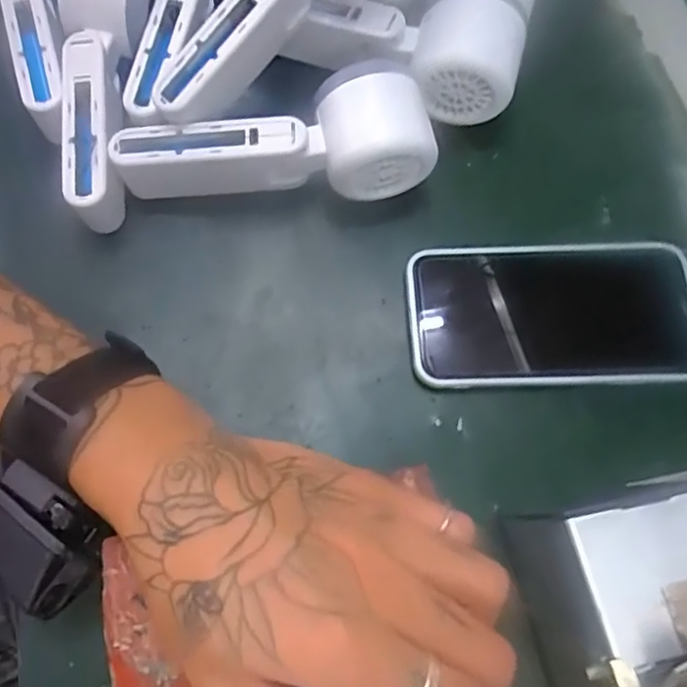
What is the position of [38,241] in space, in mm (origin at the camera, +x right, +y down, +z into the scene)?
(-177, -59, 343)

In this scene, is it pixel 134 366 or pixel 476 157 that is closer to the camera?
pixel 134 366

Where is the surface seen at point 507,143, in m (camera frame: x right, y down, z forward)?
(0.095, -0.117, 0.369)

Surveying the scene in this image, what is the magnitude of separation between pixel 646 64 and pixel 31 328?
1.214 feet

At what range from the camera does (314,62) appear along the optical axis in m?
0.38

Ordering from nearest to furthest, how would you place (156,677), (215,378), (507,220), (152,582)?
(152,582)
(156,677)
(215,378)
(507,220)

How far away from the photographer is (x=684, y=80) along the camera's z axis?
0.37m

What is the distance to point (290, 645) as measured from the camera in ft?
0.65

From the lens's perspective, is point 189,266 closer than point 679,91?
Yes

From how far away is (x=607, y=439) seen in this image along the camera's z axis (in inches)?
12.84

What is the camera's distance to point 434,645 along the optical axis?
0.21 meters

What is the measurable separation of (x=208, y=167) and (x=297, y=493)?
0.18 meters

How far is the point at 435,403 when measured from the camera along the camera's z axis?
1.072ft

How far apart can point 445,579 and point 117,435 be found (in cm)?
12.9

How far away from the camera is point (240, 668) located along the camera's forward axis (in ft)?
0.67

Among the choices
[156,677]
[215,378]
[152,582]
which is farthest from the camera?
[215,378]

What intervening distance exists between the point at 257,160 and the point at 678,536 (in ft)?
0.79

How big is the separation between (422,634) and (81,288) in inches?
9.57

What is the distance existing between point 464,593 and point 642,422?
15.1cm

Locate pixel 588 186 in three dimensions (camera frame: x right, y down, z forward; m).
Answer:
(0.138, -0.090, 0.366)

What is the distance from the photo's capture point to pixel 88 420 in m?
0.23

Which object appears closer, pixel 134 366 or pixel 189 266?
pixel 134 366

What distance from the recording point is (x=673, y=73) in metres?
0.38
